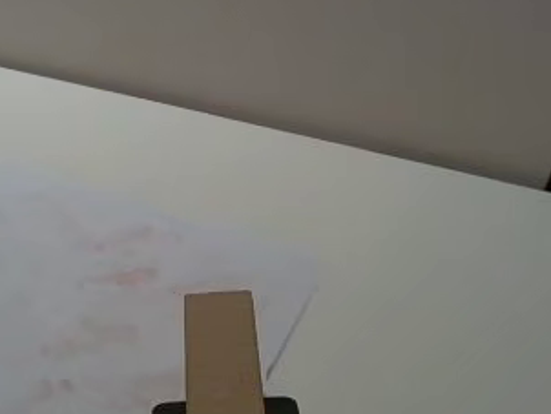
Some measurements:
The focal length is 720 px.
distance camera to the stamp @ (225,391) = 6.7 inches
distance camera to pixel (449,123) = 17.8 inches
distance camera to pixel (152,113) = 19.0 inches
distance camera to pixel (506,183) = 17.8 inches
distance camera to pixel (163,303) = 13.4 inches
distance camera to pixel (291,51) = 18.0 inches
